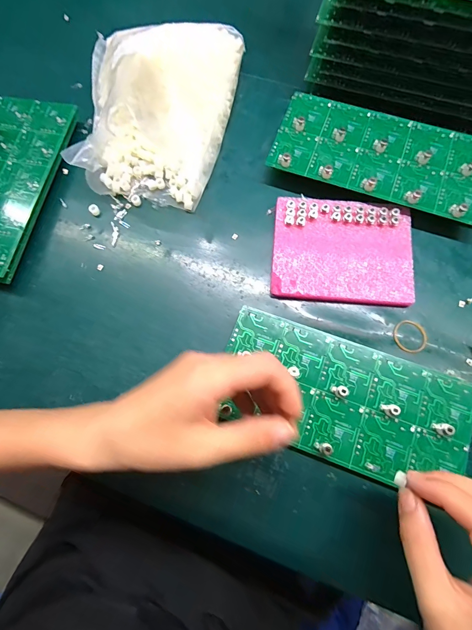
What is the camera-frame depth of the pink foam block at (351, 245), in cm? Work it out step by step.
Edges: (272, 251), (412, 252)
Real span across the view ≈ 14.4 cm
Span in the image = √((412 - 272)² + (252 - 251)²) = 140 px
Focal length ≈ 320 px
Depth = focal length × real span / span in the image = 320 × 14.4 / 140 = 32.9 cm
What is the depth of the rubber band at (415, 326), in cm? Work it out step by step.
Edges: (392, 337), (427, 337)
Real span across the view ≈ 3.4 cm
Span in the image = 427 - 392 = 35 px
Depth = focal length × real span / span in the image = 320 × 3.4 / 35 = 31.1 cm
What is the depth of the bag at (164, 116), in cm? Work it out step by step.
Edges: (192, 22), (135, 206)
Real span across the view ≈ 20.8 cm
Span in the image = √((192 - 135)² + (206 - 22)²) = 193 px
Depth = focal length × real span / span in the image = 320 × 20.8 / 193 = 34.5 cm
